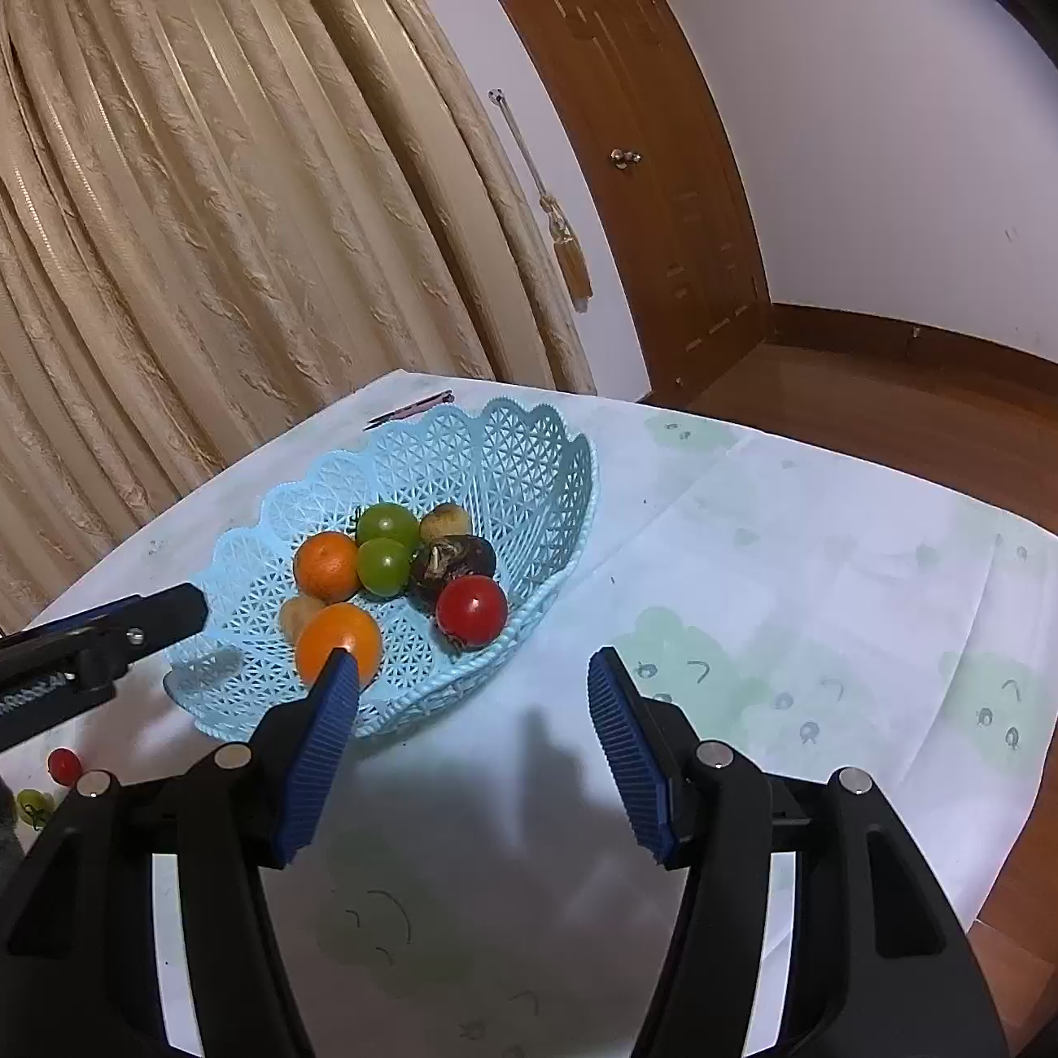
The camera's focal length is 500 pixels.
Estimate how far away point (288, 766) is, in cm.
7.5
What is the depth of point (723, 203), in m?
1.567
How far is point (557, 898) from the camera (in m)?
0.114
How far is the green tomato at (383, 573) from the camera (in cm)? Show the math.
True span ≈ 2.9 cm
Opposite edges: (383, 537), (383, 597)
Apparent span = 597 - 537 = 60 px
Depth = focal length · true span / apparent span = 500 · 2.9 / 60 = 24.2 cm
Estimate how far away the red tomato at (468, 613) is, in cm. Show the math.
True span ≈ 2.9 cm
Opposite edges: (444, 634), (499, 586)
Apparent span = √((499 - 444)² + (634 - 586)²) = 73 px
Depth = focal length · true span / apparent span = 500 · 2.9 / 73 = 19.9 cm
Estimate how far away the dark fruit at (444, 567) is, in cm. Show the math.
True span ≈ 4.1 cm
Opposite edges: (409, 588), (488, 542)
Apparent span = √((488 - 409)² + (588 - 542)²) = 91 px
Depth = focal length · true span / apparent span = 500 · 4.1 / 91 = 22.5 cm
